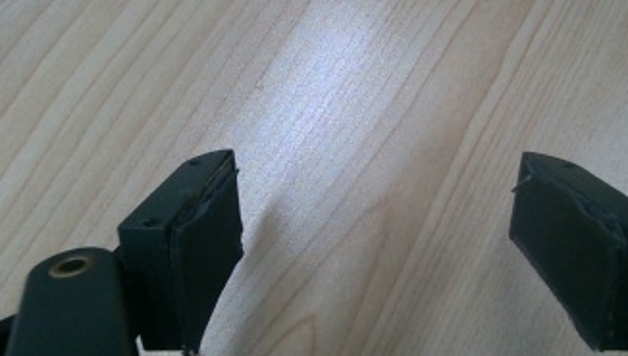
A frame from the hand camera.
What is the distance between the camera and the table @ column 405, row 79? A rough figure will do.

0.14 m

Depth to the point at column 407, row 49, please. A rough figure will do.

0.14 m

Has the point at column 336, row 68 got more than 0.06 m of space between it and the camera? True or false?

true

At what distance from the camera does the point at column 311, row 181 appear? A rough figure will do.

0.13 m

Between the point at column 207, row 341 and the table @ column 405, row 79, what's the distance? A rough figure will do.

0.10 m

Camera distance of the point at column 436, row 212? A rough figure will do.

0.12 m

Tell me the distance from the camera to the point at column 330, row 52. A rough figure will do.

0.14 m

